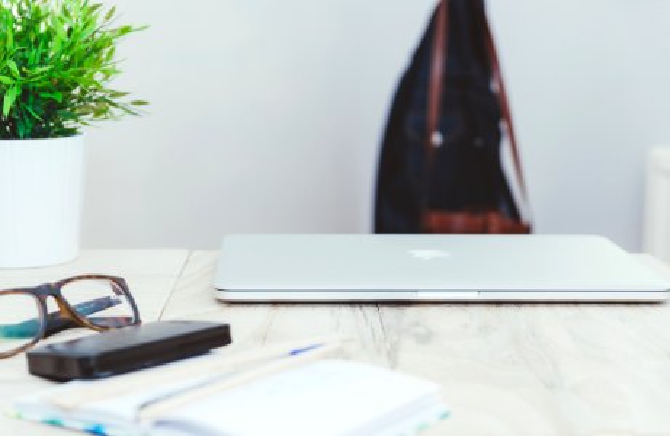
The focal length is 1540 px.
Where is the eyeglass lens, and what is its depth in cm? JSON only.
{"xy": [99, 303], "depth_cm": 103.2}
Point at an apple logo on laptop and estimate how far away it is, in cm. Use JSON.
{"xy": [429, 255], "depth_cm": 113.1}
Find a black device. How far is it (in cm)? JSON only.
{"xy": [127, 349], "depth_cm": 87.2}
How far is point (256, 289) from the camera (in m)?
1.057
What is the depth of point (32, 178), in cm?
115.5
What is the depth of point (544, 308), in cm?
105.8
